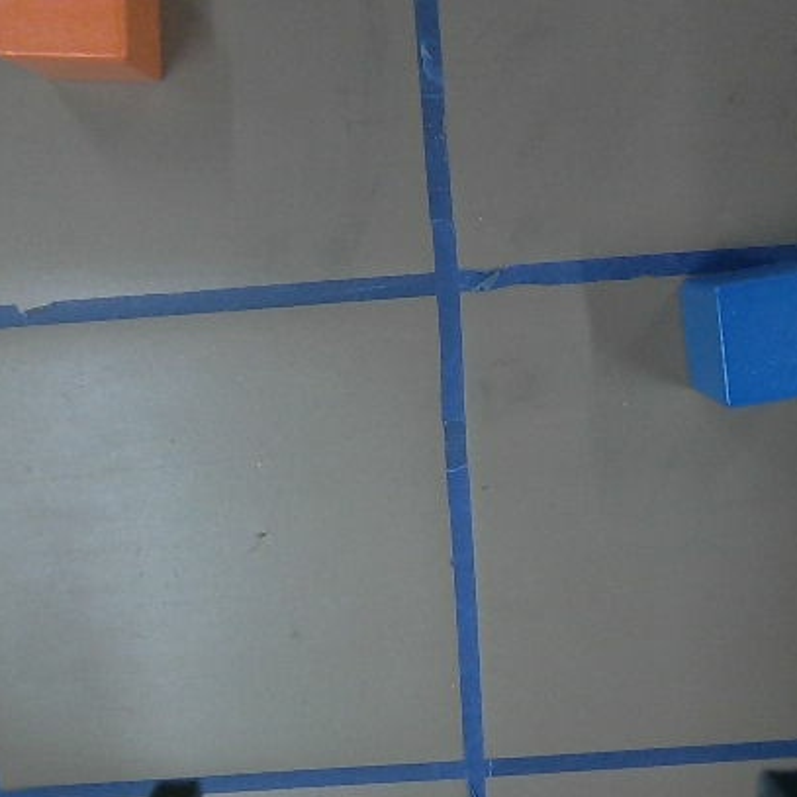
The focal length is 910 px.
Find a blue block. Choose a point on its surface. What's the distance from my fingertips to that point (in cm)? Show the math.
Where the fingertips would meet: pixel (474, 796), depth ≈ 16.0 cm
Blue block: pixel (766, 329), depth ≈ 35.0 cm
Forward = object depth − fingertip depth = 35.0 − 16.0 = 19.0 cm
Right of the fingertips ≈ 12.6 cm
Down from the fingertips ≈ -11.1 cm
Total distance = √(forward² + right² + down²) = √(19.0² + 12.6² + (-11.1)²) = 25.4 cm
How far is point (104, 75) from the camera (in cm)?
36.0
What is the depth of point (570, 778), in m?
0.453
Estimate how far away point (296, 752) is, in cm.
45.1
